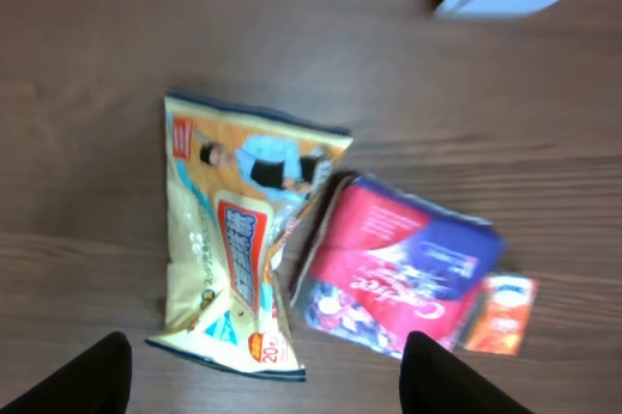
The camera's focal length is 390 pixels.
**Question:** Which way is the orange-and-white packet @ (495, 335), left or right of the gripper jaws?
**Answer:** right

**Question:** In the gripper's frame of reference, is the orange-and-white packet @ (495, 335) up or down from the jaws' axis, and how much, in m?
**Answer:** 0.175 down

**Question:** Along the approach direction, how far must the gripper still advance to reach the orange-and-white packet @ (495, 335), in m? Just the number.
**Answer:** 0.193

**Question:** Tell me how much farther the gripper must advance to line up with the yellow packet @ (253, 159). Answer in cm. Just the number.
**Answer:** 21.5

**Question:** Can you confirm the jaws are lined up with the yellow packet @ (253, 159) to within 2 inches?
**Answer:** yes

